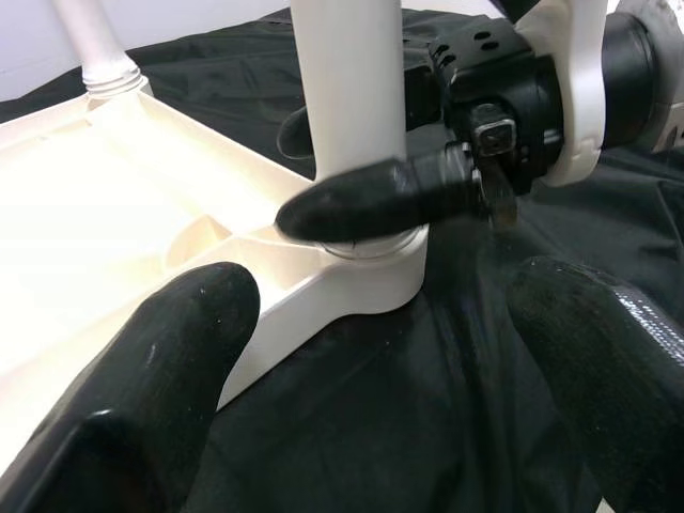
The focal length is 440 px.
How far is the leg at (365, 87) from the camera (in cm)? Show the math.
True span ≈ 3.5 cm
Endpoints: (304, 90), (403, 86)
Span in the image = √((403 - 304)² + (90 - 86)²) = 99 px
Depth = focal length × true span / span in the image = 440 × 3.5 / 99 = 15.6 cm
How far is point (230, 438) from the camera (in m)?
0.17
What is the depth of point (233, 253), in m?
0.21
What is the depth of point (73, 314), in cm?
20.9
